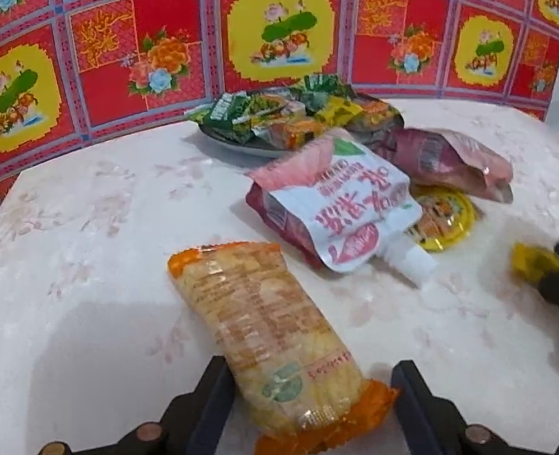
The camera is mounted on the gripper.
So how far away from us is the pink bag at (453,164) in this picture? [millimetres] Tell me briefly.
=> Seen from the camera, the pink bag at (453,164) lies at a depth of 158 mm.
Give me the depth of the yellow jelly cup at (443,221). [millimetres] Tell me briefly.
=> The distance from the camera to the yellow jelly cup at (443,221) is 166 mm.
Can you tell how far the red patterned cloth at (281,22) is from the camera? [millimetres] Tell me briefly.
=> The red patterned cloth at (281,22) is at a depth of 314 mm.
